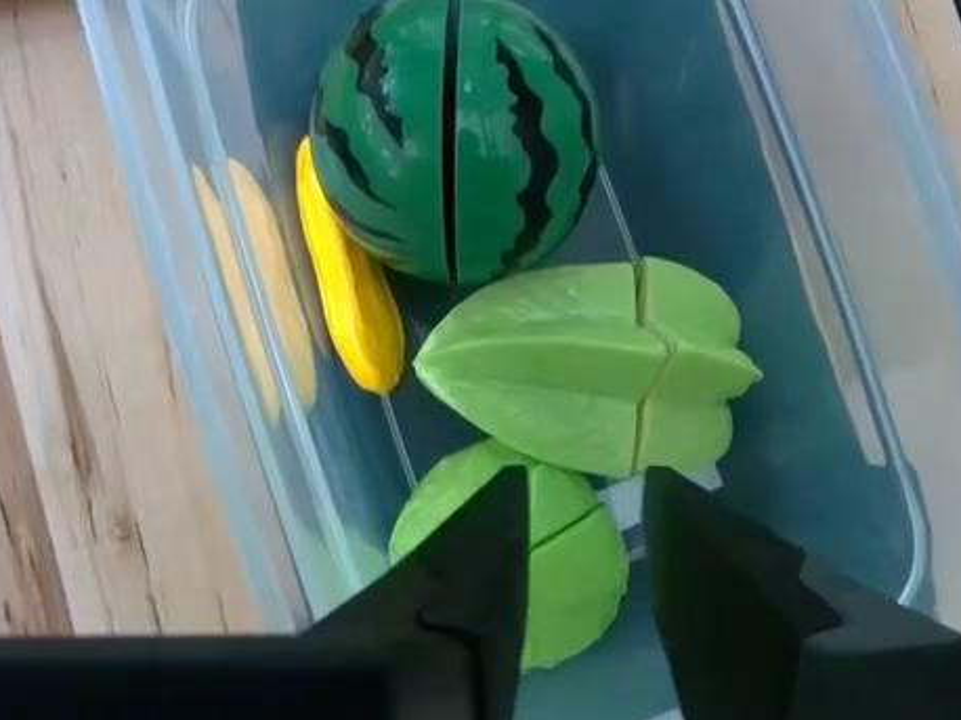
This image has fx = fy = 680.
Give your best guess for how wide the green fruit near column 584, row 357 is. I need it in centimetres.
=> Close to 4.6 centimetres.
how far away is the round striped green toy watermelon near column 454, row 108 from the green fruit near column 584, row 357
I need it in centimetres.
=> I'd say 5.5 centimetres.
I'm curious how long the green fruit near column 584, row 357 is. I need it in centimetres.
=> Probably 7.3 centimetres.
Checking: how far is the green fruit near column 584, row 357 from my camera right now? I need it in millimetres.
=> It's roughly 143 millimetres from the lens.
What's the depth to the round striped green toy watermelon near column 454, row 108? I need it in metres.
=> 0.124 metres.
